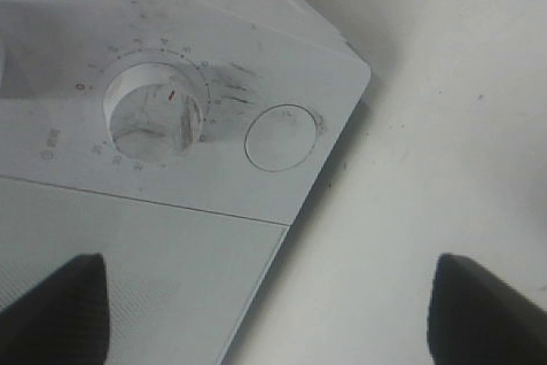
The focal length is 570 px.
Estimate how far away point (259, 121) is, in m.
0.257
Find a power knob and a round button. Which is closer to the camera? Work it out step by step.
Power knob: pixel (155, 107), depth ≈ 21.8 cm
Round button: pixel (282, 136), depth ≈ 26.5 cm
Comparison: 21.8 < 26.5
Closer to the camera: power knob
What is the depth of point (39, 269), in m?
0.260
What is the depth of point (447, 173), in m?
0.235
